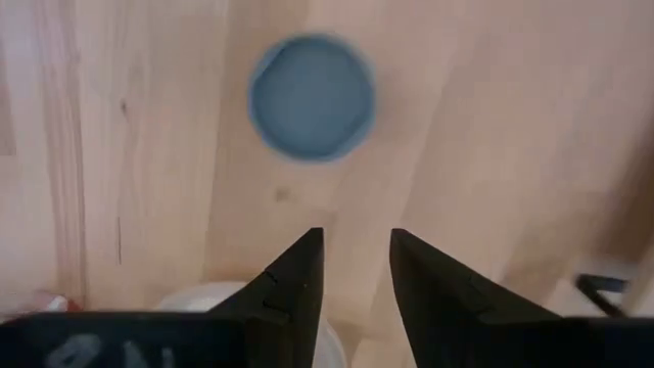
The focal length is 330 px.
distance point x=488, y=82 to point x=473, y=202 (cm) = 9
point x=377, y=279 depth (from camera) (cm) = 27
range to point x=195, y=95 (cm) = 22
